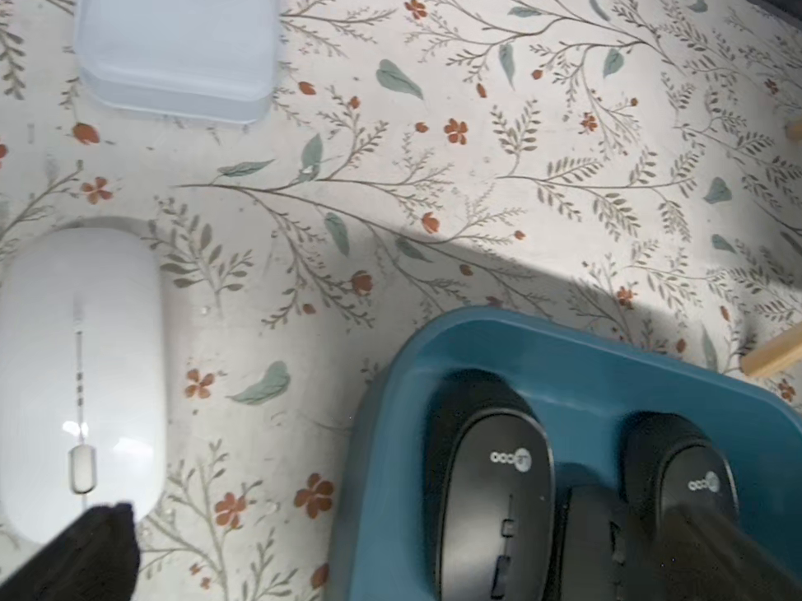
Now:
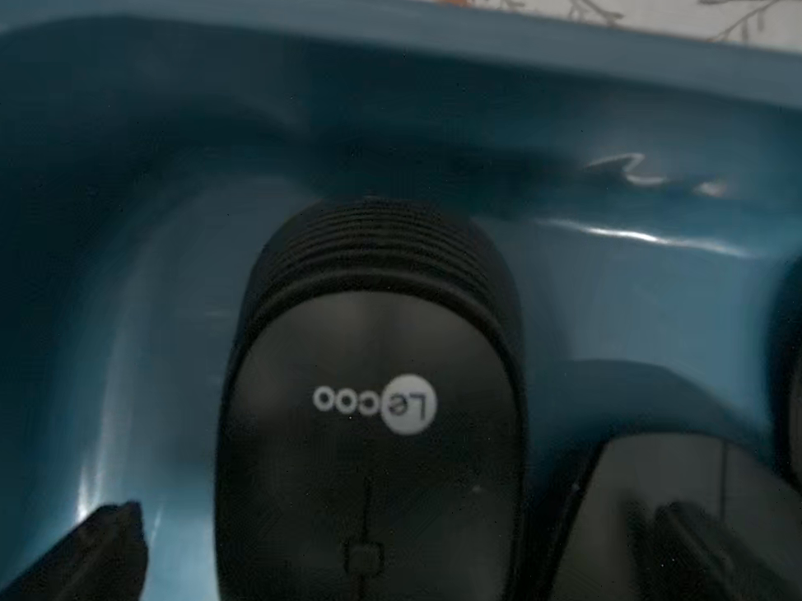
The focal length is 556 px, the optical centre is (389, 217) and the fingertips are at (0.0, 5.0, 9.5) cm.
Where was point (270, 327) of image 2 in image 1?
[472, 428]
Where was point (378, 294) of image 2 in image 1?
[507, 415]
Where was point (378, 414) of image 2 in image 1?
[513, 463]
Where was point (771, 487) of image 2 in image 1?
[626, 502]
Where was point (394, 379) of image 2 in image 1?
[518, 449]
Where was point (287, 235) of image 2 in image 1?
[452, 393]
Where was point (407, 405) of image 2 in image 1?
[522, 460]
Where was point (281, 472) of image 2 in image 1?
[478, 493]
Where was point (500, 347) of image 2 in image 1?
[542, 440]
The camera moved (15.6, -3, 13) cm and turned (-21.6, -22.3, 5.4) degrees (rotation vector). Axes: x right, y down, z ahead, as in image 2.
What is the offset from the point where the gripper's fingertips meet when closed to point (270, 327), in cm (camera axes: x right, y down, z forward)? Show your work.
In image 1: (472, 428)
Lens distortion: small
With the camera's turn undone = (472, 428) rotated by (21.6, 22.3, -5.4) degrees = (719, 201)
Shift in x = 719 - 270 = 449 px
Pixels from centre = 719 - 389 = 330 px
Depth = (focal length * move right - pixels from centre * move ahead) / shift = (556 * 15.6 - 330 * 13) / 449 = (8673.6 - 4290) / 449 = 4383.6 / 449 = 9.8 cm
Right of the camera = (x - centre x) * depth / focal length = (270 - 389) * 9.8 / 556 = -2.1 cm
Down from the camera = (y - centre y) * depth / focal length = (327 - 217) * 9.8 / 556 = 1.9 cm
Offset = (right, down, depth) - fingertips = (-2.1, 1.9, 9.8) - (0.0, 5.0, 9.5) = (-2.1, -3.1, 0.3) cm
If I closed now, would that point be between the fingertips? no
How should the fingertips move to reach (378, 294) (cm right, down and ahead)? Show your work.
In image 1: (507, 415)
Lens distortion: small
With the camera's turn undone = (507, 415) rotated by (21.6, 22.3, -5.4) degrees = (765, 186)
Shift in x = 765 - 378 = 387 px
Pixels from centre = 765 - 389 = 376 px
Depth = (focal length * move right - pixels from centre * move ahead) / shift = (556 * 15.6 - 376 * 13) / 387 = (8673.6 - 4888) / 387 = 3785.6 / 387 = 9.8 cm
Right of the camera = (x - centre x) * depth / focal length = (378 - 389) * 9.8 / 556 = -0.2 cm
Down from the camera = (y - centre y) * depth / focal length = (294 - 217) * 9.8 / 556 = 1.4 cm
Offset = (right, down, depth) - fingertips = (-0.2, 1.4, 9.8) - (0.0, 5.0, 9.5) = (-0.2, -3.6, 0.3) cm
If I closed now, would that point be between the fingertips? no
